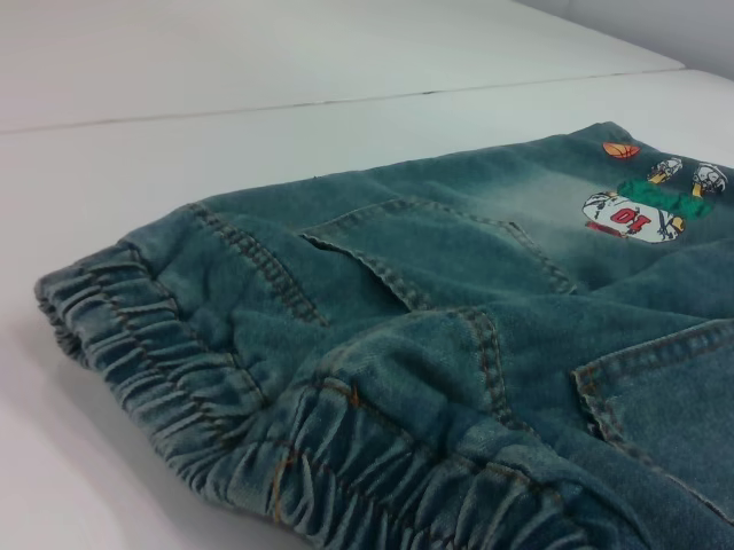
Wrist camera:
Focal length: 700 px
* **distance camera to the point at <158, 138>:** 18 in
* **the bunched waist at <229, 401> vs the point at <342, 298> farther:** the point at <342, 298>
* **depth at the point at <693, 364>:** 12 in
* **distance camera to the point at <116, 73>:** 21 in
